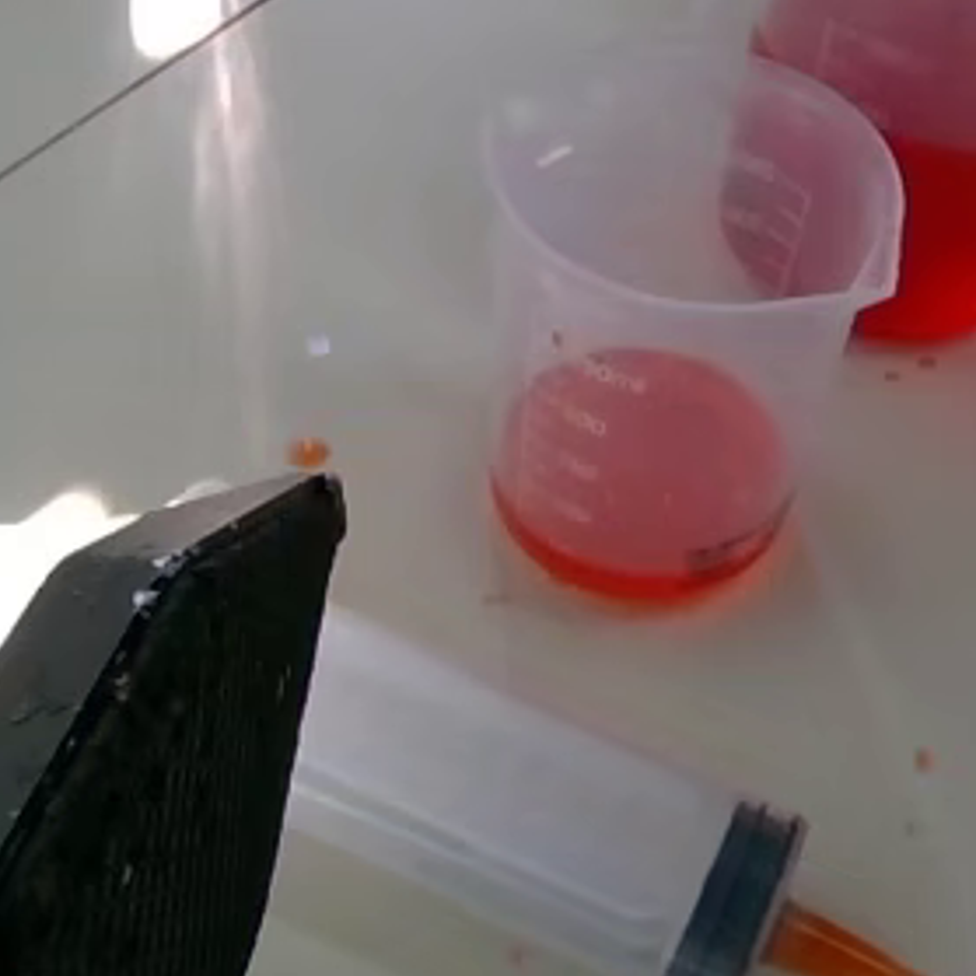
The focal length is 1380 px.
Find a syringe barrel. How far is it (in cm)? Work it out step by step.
Location: (568, 837)
Edges: (483, 915), (573, 721)
Apparent span = √((573 - 483)² + (915 - 721)²) = 214 px
Physical span ≈ 3.4 cm
Distance from the camera = focal length · physical span / apparent span = 1380 · 3.4 / 214 = 21.9 cm
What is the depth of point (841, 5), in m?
0.304
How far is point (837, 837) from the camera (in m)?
0.255
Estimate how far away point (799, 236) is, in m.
0.276
